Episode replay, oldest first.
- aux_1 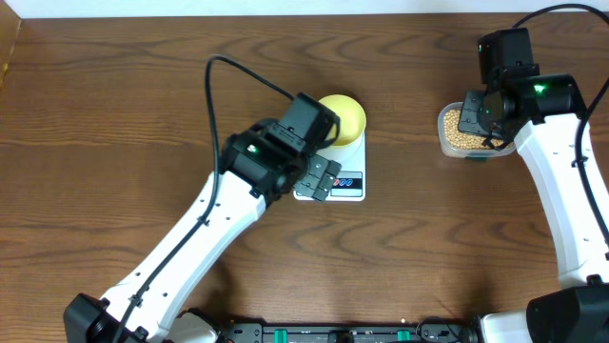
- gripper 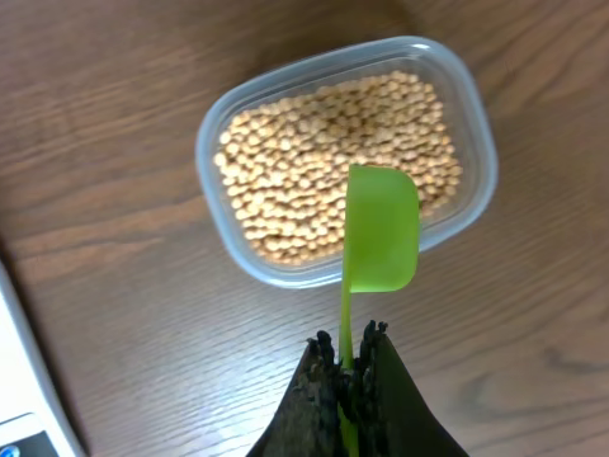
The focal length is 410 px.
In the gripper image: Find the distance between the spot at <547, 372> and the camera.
307 millimeters.

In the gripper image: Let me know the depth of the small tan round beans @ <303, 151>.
240 millimeters.

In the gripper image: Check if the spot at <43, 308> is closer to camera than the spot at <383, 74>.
No.

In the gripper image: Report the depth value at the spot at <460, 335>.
304 millimeters.

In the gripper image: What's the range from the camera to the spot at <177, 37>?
291 millimeters.

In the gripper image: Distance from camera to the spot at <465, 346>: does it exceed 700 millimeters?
No.

